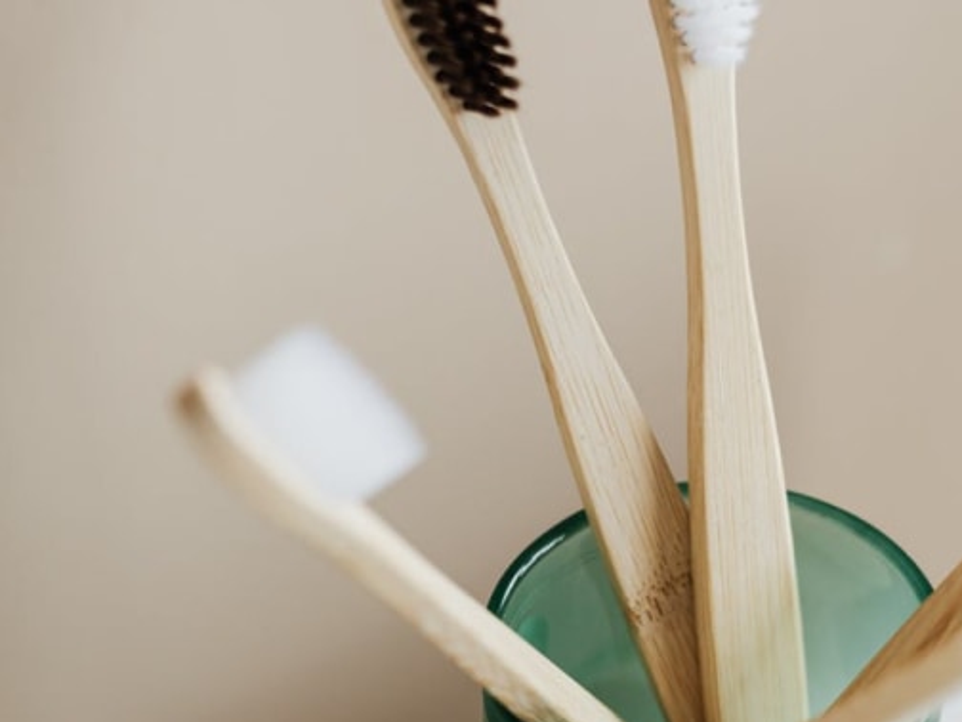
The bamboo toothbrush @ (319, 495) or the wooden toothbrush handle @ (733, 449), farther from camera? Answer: The wooden toothbrush handle.
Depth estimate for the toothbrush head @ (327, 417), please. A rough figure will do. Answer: 37 cm.
